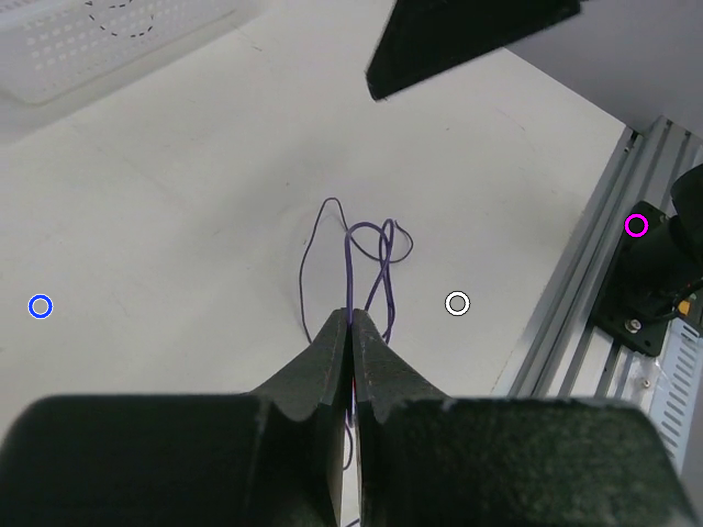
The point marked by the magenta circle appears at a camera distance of 488 millimetres.
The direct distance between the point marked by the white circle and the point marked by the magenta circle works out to 259 millimetres.
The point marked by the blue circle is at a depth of 313 millimetres.
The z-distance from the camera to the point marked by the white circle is 397 millimetres.
